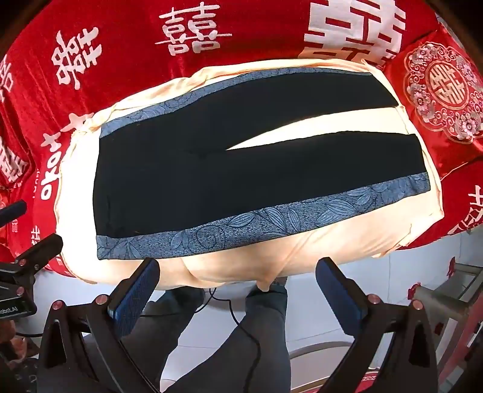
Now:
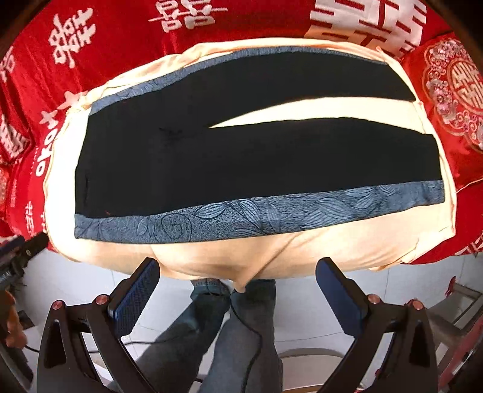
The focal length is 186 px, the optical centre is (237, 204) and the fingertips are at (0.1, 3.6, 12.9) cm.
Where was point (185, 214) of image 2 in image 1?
[219, 225]
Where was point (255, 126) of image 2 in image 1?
[270, 146]
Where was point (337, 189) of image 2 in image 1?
[341, 191]
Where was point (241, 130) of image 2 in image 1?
[258, 149]
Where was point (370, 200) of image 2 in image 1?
[367, 197]
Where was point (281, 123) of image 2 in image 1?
[291, 142]
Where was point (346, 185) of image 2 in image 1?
[347, 187]
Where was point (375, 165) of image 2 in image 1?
[368, 168]
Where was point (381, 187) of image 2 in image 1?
[375, 185]
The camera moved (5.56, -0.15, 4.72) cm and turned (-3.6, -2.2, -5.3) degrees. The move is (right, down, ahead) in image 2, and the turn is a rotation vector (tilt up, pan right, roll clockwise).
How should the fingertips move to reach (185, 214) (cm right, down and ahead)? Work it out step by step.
Same point in image 1: (219, 225)
Lens distortion: small
Corrected for the turn = (219, 225) rotated by (3.6, 2.2, 5.3) degrees = (225, 212)
Shift in x = 225 - 185 = 40 px
Pixels from centre = 225 - 237 = -12 px
Depth = (focal length * move right - pixels from centre * move ahead) / shift = (186 * 5.56 - (-12) * 4.72) / 40 = (1034.16 - (-56.64)) / 40 = 1090.8 / 40 = 27.3 cm
Right of the camera ≈ -7.8 cm
Down from the camera ≈ 1.4 cm
Offset = (right, down, depth) - fingertips = (-7.8, 1.4, 27.3) - (0.1, 3.6, 12.9) = (-7.9, -2.2, 14.4) cm
If I closed now, would that point be between the fingertips? no
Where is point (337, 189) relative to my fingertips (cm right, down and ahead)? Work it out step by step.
Same point in image 1: (341, 191)
Lens distortion: too large to triangulate
Depth by eye ≈ 23.5 cm
Right of the camera ≈ 14.2 cm
Down from the camera ≈ -2.2 cm
Offset = (right, down, depth) - fingertips = (14.2, -2.2, 23.5) - (0.1, 3.6, 12.9) = (14.1, -5.8, 10.6) cm
If I closed now, would that point be between the fingertips? no
